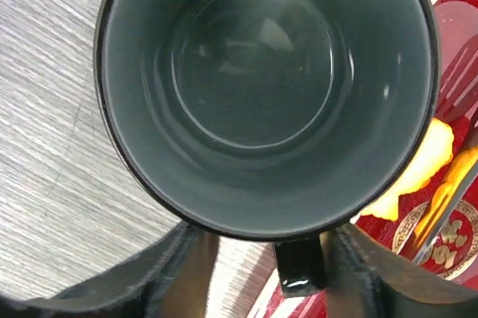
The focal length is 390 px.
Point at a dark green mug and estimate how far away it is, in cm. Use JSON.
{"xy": [268, 61], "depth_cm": 12.6}
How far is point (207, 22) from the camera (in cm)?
11.9
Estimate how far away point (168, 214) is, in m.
0.199
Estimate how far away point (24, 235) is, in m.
0.192
